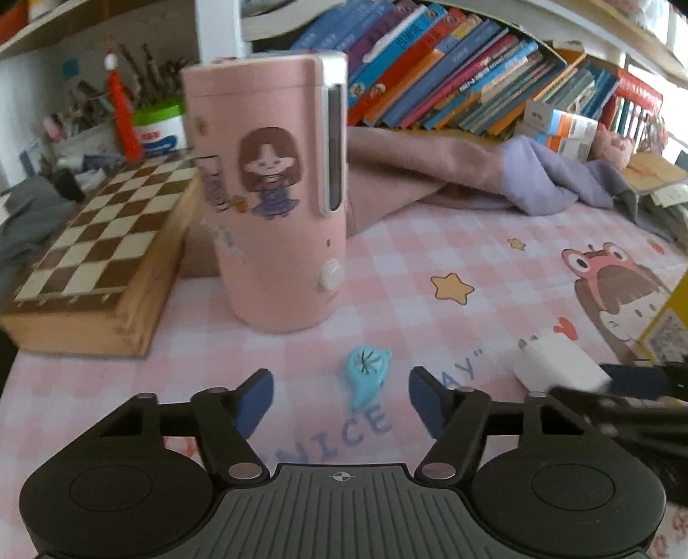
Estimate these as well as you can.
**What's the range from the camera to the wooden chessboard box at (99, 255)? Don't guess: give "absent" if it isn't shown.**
about 196 mm

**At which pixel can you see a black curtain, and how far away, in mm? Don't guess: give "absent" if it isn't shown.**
absent

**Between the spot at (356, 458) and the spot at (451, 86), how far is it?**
about 454 mm

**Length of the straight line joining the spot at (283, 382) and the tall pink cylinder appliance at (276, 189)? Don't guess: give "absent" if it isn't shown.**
about 109 mm

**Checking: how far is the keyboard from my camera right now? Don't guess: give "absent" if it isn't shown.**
absent

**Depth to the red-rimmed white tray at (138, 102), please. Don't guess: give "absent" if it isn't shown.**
absent

